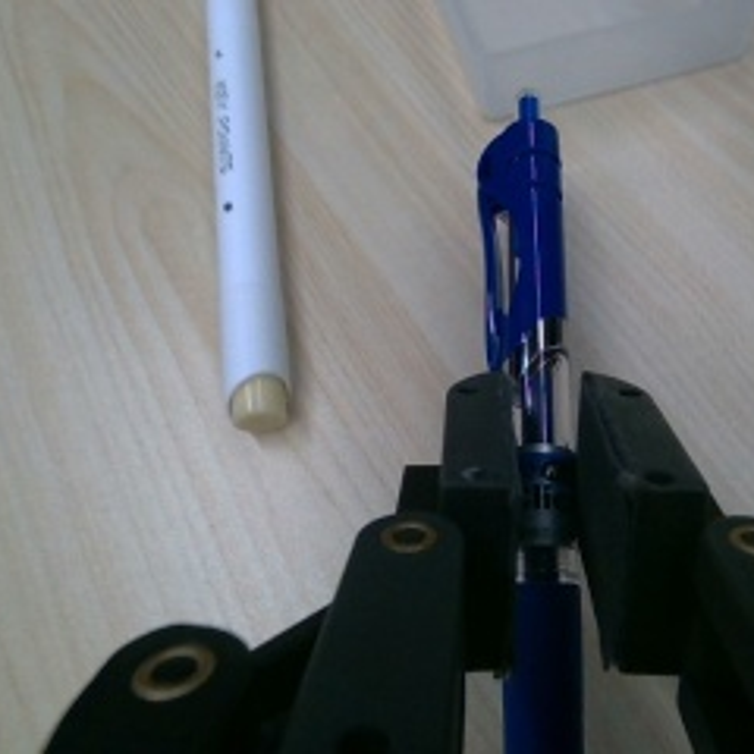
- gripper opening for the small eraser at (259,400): 11 millimetres
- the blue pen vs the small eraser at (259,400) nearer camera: the blue pen
